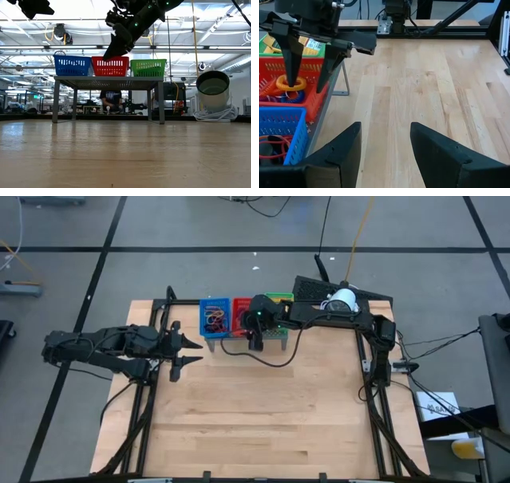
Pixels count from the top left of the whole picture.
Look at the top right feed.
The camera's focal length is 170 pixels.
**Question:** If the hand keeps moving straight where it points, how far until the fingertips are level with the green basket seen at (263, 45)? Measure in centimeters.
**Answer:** Roughly 26.5 cm.

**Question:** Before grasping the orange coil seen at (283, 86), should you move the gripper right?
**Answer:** no

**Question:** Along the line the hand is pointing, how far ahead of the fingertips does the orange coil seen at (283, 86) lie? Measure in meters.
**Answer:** Roughly 0.199 m ahead of the tips.

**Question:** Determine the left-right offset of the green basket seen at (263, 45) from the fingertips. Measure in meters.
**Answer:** Estimate: 0.229 m to the left.

